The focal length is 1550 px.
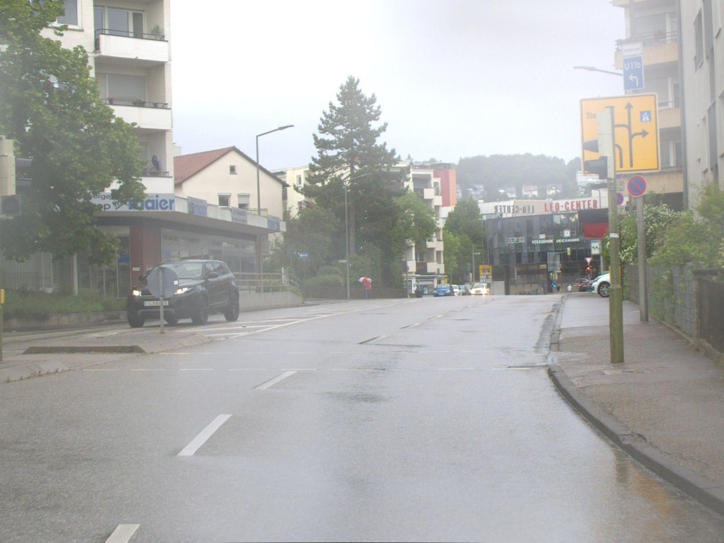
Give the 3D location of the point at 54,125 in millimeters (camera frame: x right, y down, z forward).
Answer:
(-8610, -4072, 43348)

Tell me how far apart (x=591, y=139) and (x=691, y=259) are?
650cm

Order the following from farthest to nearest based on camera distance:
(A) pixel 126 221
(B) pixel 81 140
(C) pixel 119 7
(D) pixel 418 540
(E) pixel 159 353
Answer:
(C) pixel 119 7 → (A) pixel 126 221 → (B) pixel 81 140 → (E) pixel 159 353 → (D) pixel 418 540

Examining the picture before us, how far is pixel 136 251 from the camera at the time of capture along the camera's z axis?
5928 centimetres

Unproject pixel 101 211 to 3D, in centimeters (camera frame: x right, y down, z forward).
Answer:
(-808, -184, 4800)

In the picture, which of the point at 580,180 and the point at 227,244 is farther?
the point at 227,244

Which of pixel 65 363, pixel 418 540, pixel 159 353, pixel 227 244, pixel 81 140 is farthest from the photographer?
pixel 227 244

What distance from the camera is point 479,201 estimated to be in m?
30.3

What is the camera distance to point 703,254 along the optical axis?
76.4ft

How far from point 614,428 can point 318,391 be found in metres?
5.46

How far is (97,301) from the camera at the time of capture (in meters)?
47.2

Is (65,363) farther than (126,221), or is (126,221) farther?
(126,221)

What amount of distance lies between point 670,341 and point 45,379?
31.9ft

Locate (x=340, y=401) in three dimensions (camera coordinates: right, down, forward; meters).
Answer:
(-0.23, 1.35, 16.24)

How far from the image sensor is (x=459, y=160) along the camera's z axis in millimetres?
30242

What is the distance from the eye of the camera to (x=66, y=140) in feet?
153

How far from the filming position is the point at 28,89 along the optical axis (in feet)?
140

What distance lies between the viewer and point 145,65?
63706 millimetres

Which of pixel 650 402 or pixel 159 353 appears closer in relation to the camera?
pixel 650 402

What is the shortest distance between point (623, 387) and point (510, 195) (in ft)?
47.0

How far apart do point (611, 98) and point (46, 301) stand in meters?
20.1

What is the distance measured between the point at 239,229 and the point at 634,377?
5346 centimetres

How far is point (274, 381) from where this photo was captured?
18.9 meters
